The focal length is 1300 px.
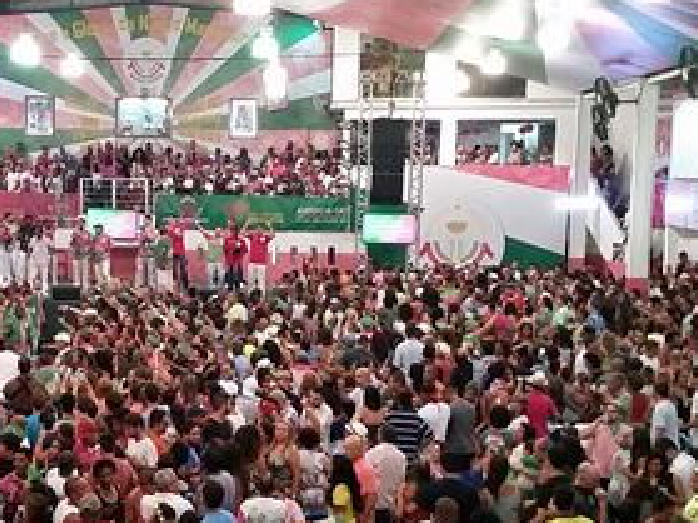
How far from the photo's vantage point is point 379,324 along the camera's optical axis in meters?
13.3

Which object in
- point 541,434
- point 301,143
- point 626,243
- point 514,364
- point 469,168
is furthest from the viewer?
point 301,143

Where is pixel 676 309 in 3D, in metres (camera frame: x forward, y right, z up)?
(15.91, 3.81, -0.57)

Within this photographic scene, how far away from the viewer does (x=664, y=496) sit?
6.56 m

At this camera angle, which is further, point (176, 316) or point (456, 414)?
point (176, 316)

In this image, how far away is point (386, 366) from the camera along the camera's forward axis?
37.7 feet

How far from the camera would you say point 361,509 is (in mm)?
6901

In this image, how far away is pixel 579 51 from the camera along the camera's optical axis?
1849 cm

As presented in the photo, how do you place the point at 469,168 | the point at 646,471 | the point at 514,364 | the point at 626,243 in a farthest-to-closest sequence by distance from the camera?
1. the point at 469,168
2. the point at 626,243
3. the point at 514,364
4. the point at 646,471

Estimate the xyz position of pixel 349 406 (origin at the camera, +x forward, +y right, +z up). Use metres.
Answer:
(8.79, 0.00, -0.98)

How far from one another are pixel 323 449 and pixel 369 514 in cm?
117

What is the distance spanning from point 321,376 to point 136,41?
67.6 ft

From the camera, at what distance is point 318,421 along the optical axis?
8.24m

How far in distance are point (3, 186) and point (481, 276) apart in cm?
1103

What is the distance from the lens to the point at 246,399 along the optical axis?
9.40 metres

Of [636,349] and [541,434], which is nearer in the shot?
[541,434]

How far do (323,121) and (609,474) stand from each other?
2184 centimetres

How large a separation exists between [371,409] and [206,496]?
2.71 m

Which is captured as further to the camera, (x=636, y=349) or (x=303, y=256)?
(x=303, y=256)

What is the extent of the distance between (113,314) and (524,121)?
17614 mm

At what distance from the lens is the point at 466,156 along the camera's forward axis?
93.9 feet

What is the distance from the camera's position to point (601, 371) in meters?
11.2

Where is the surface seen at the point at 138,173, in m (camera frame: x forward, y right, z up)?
(26.04, -4.23, 1.78)
